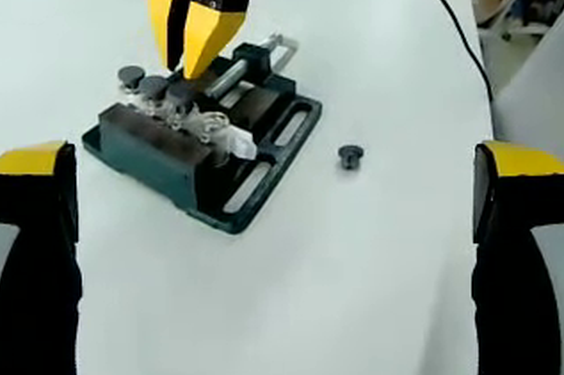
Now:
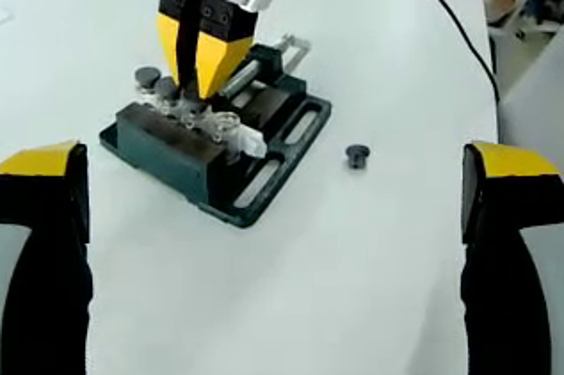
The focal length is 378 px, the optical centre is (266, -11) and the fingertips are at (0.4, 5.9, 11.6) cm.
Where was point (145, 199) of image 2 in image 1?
[130, 205]
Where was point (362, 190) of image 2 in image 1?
[356, 192]
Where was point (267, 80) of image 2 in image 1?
[255, 80]
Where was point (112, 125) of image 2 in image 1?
[95, 127]
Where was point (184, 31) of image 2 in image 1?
[176, 3]
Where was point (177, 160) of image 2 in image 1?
[163, 164]
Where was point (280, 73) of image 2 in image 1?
[268, 73]
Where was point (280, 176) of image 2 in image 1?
[271, 179]
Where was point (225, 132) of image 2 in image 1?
[212, 133]
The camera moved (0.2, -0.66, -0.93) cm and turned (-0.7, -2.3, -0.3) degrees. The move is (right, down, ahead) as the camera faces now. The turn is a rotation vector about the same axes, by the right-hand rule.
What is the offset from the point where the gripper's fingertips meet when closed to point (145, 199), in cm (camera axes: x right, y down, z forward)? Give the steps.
In image 1: (130, 205)
Lens distortion: too large to triangulate
Depth ≈ 22.2 cm
Right of the camera ≈ -8.4 cm
Down from the camera ≈ 14.6 cm
Offset = (right, down, depth) - fingertips = (-8.4, 14.6, 22.2) - (0.4, 5.9, 11.6) = (-8.8, 8.7, 10.6) cm
If I closed now, would that point be between the fingertips? no
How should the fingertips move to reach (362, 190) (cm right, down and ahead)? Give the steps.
In image 1: (356, 192)
Lens distortion: too large to triangulate
Depth ≈ 24.4 cm
Right of the camera ≈ 7.0 cm
Down from the camera ≈ 14.9 cm
Offset = (right, down, depth) - fingertips = (7.0, 14.9, 24.4) - (0.4, 5.9, 11.6) = (6.6, 9.0, 12.8) cm
If I closed now, would that point be between the fingertips? no
